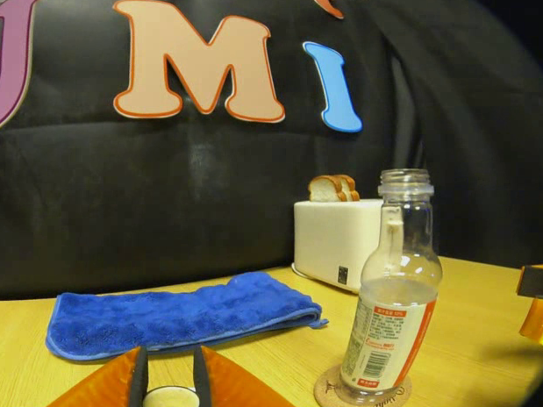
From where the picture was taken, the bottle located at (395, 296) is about 16 centimeters away.
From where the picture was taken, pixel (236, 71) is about 49 centimeters away.
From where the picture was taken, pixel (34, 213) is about 33 centimeters away.
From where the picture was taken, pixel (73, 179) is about 36 centimeters away.
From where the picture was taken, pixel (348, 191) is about 49 centimeters away.
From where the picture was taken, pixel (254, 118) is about 52 centimeters away.
